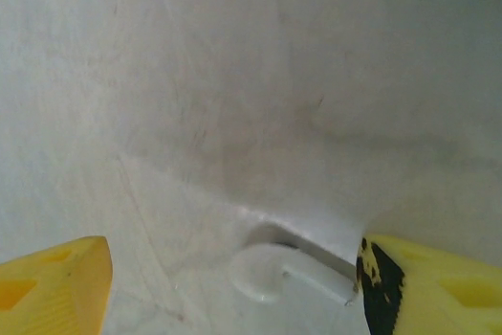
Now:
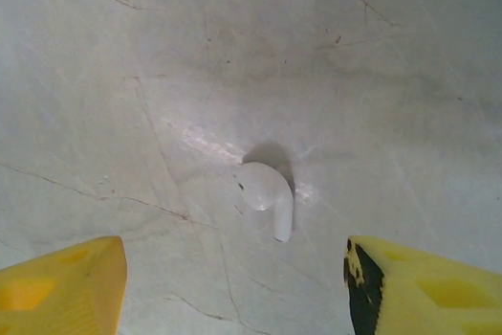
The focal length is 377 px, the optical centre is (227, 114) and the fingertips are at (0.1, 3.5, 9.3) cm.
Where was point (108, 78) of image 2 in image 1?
[92, 159]
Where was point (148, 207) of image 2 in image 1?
[142, 304]
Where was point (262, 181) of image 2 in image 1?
[260, 271]
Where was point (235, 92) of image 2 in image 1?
[217, 167]
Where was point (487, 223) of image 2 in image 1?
out of view
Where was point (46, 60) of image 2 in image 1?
[38, 143]
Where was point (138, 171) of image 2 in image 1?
[128, 261]
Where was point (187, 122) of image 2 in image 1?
[172, 204]
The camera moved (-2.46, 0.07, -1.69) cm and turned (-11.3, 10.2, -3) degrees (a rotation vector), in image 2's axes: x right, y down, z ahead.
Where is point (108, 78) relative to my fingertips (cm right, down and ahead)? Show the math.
In image 1: (92, 159)
Lens distortion: small
Corrected for the turn = (92, 159) rotated by (11.3, -10.2, 3) degrees = (10, 75)
Parallax in x = 10 - 108 = -98 px
Pixels from centre = 10 - 227 = -217 px
Depth = (focal length * move right - pixels from centre * move ahead) / parallax = (377 * (-2.46) - (-217) * (-1.69)) / (-98) = (-927.42 - 366.73) / (-98) = -1294.15 / (-98) = 13.2 cm
Right of the camera = (x - centre x) * depth / focal length = (108 - 227) * 13.2 / 377 = -4.2 cm
Down from the camera = (y - centre y) * depth / focal length = (78 - 114) * 13.2 / 377 = -1.3 cm
From the fingertips = (right, down, depth) - fingertips = (-4.2, -1.3, 13.2) - (0.1, 3.5, 9.3) = (-4.3, -4.8, 3.9) cm
Between the fingers? no
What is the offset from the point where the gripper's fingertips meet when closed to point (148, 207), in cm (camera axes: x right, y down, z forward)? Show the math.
In image 1: (142, 304)
Lens distortion: small
Corrected for the turn = (142, 304) rotated by (11.3, -10.2, 3) degrees = (69, 220)
Parallax in x = 69 - 148 = -79 px
Pixels from centre = 69 - 227 = -158 px
Depth = (focal length * move right - pixels from centre * move ahead) / parallax = (377 * (-2.46) - (-158) * (-1.69)) / (-79) = (-927.42 - 267.02) / (-79) = -1194.44 / (-79) = 15.1 cm
Right of the camera = (x - centre x) * depth / focal length = (148 - 227) * 15.1 / 377 = -3.2 cm
Down from the camera = (y - centre y) * depth / focal length = (207 - 114) * 15.1 / 377 = 3.7 cm
From the fingertips = (right, down, depth) - fingertips = (-3.2, 3.7, 15.1) - (0.1, 3.5, 9.3) = (-3.3, 0.2, 5.8) cm
Between the fingers? no
